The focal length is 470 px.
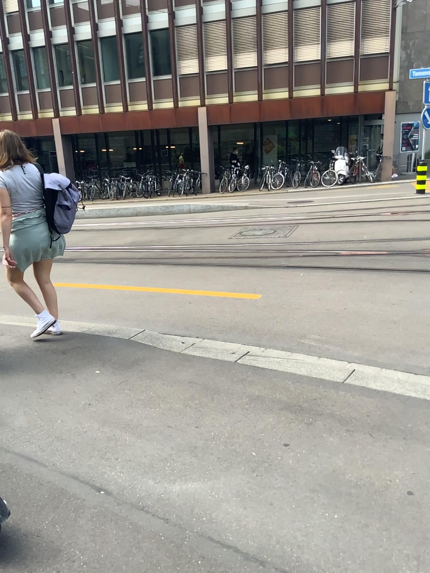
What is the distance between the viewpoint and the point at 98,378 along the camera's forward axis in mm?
3199

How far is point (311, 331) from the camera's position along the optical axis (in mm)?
3947

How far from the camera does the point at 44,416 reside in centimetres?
274

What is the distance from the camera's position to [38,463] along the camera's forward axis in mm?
2320

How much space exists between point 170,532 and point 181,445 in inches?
23.1

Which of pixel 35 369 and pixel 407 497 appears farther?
pixel 35 369

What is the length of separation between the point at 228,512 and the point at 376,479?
2.20ft

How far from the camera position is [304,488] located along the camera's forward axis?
204 cm

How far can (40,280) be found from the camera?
4.13 metres

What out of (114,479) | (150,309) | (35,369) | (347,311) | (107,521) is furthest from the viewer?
(150,309)

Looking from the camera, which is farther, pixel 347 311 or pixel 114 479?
pixel 347 311

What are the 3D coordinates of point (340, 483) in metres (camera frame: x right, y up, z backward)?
(0.55, -0.88, -2.06)

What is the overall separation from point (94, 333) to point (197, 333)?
886 mm

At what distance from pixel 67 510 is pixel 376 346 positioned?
7.98ft

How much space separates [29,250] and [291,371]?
2254 millimetres

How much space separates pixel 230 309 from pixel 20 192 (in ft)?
7.08

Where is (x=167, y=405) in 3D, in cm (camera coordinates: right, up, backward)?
(-27, -74, -281)

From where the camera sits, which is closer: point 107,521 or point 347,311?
point 107,521

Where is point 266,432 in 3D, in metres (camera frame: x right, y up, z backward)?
(0.27, -0.79, -2.47)

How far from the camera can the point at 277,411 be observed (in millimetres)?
2666

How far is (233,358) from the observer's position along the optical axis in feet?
11.3

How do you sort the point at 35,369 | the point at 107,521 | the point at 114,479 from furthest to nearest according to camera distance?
the point at 35,369
the point at 114,479
the point at 107,521

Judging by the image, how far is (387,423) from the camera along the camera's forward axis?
2494 millimetres
